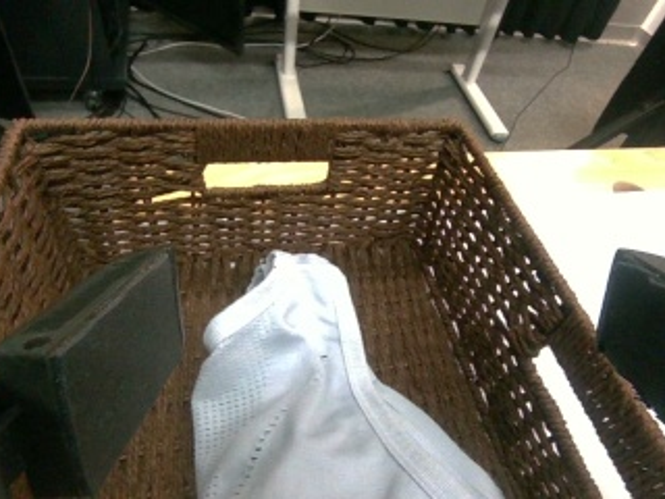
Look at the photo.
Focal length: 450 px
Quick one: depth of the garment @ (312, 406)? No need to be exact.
roughly 225 mm
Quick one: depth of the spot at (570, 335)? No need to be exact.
roughly 209 mm
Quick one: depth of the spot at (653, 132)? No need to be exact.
roughly 1464 mm
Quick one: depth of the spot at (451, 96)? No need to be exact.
roughly 1813 mm
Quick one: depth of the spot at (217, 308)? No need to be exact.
roughly 309 mm
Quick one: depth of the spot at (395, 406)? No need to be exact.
roughly 258 mm
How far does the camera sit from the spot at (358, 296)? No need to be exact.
roughly 333 mm
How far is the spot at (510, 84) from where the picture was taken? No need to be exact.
roughly 1985 mm
